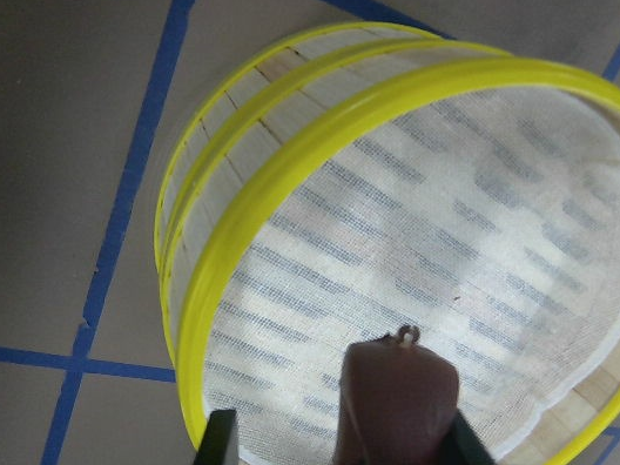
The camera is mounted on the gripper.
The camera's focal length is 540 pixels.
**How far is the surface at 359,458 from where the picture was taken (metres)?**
~0.140 m

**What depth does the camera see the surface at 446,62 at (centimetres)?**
~17.3 cm

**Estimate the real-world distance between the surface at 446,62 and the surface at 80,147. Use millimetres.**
~177 mm

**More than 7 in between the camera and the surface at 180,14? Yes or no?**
yes

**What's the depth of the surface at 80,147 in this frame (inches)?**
~10.2 in

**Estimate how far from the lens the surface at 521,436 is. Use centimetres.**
~28.6 cm

